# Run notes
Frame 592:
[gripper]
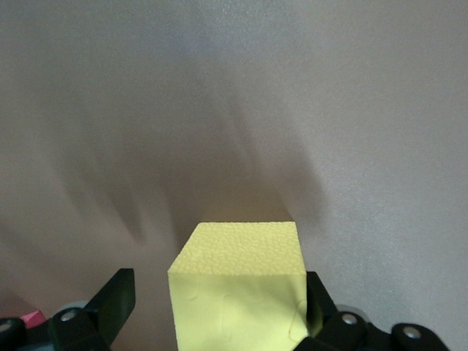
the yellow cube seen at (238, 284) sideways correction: 1.1 cm right
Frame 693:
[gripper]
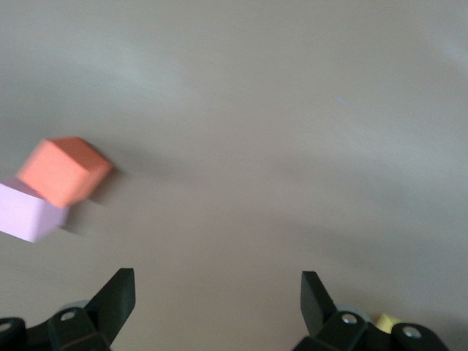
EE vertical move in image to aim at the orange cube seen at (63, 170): up
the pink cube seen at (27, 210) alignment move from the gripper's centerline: 24.3 cm left and 0.8 cm up
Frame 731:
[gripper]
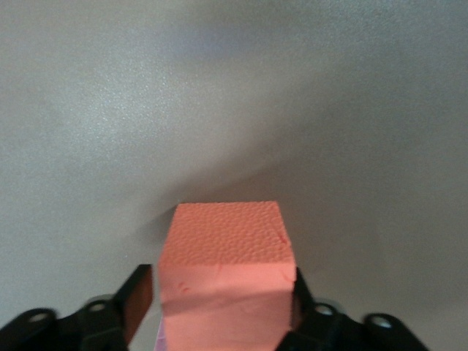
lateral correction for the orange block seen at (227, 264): 0.7 cm right
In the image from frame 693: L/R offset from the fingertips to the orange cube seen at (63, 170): 19.3 cm left
